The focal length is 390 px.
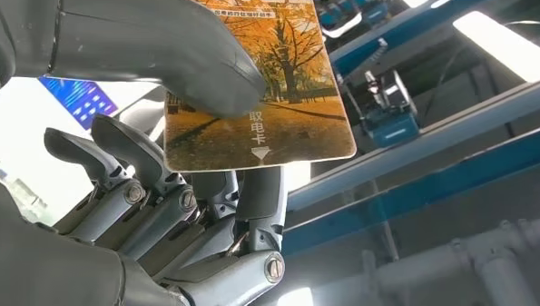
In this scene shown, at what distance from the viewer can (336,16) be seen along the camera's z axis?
7.458 ft

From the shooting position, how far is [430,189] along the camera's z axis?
222.2 cm

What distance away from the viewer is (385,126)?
2364 mm

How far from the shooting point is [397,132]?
2.344 m
